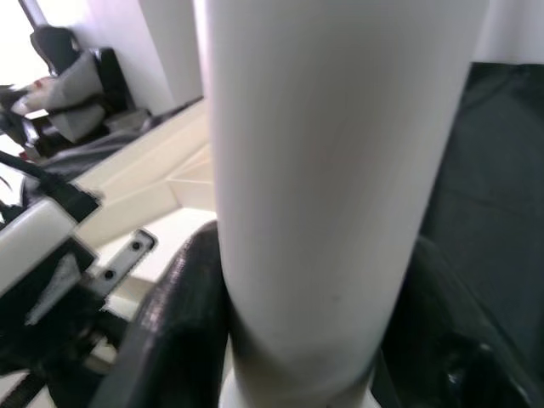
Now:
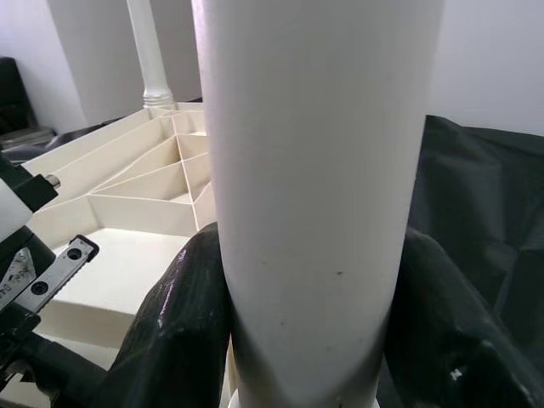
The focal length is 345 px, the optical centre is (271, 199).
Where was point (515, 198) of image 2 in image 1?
out of view
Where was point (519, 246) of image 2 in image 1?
out of view
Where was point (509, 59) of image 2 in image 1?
out of view
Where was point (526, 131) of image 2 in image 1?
out of view
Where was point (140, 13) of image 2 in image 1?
out of view
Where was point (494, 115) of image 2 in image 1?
out of view
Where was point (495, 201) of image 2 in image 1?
out of view
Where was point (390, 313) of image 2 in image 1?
on the gripper
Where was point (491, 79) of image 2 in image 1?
out of view
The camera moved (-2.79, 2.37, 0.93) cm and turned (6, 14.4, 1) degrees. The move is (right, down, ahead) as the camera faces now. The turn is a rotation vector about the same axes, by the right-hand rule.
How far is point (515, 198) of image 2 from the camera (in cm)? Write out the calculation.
Match in image 1: out of view, so can't triangulate
Estimated depth ≈ 35.4 cm
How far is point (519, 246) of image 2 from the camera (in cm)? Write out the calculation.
Match in image 1: out of view, so can't triangulate
Estimated depth ≈ 28.6 cm
